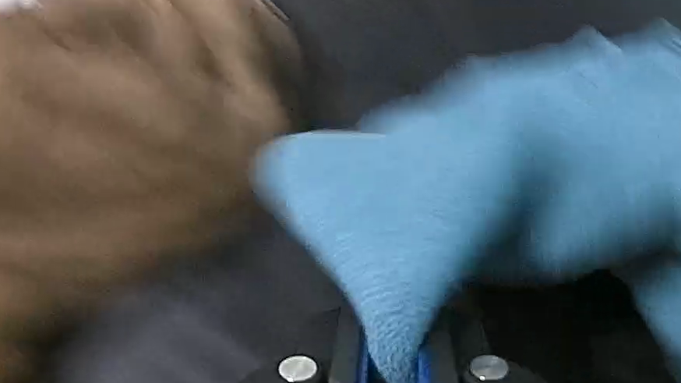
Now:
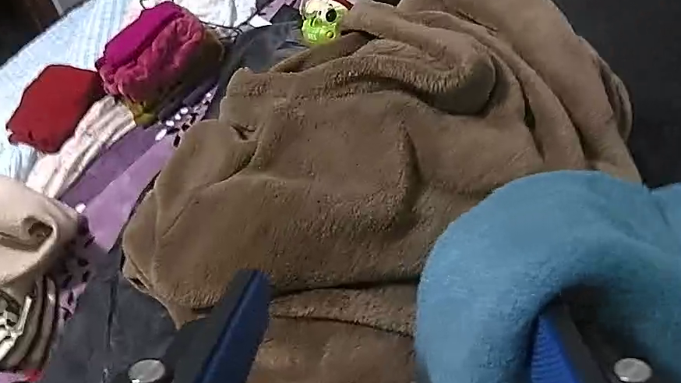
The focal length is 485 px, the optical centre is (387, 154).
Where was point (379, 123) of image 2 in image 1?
[28, 59]
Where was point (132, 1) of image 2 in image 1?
out of view
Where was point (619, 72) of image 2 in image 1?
[318, 19]
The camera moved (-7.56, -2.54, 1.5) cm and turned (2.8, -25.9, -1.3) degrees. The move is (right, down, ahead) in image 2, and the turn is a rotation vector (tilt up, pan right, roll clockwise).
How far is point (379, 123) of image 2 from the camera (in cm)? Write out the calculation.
Match in image 1: (28, 59)
Lens distortion: too large to triangulate
Depth by eye ~ 24.4 cm
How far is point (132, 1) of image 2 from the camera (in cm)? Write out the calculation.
Match in image 1: out of view, so can't triangulate
Depth by eye ~ 133.7 cm
